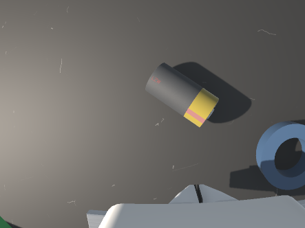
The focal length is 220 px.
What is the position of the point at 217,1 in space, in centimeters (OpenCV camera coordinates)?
(5.2, -9.6, 16.5)

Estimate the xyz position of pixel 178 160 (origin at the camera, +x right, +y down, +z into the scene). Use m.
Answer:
(0.022, 0.039, 0.183)

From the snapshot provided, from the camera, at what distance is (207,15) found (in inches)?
6.62

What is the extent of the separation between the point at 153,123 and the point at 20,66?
6.62 inches

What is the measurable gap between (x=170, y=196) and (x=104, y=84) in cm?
11.6

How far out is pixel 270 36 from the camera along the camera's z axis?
0.513ft

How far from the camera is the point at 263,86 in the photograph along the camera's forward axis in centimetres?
16.1

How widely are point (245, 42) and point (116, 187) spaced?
6.75 inches

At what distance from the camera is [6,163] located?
237 millimetres

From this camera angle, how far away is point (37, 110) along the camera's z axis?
0.216 m

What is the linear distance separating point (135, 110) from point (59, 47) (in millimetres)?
103

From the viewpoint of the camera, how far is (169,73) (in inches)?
6.14

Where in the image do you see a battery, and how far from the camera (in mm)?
(181, 94), 152 mm

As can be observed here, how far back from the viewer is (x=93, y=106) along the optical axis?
0.198 m

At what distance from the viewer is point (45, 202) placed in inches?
8.85
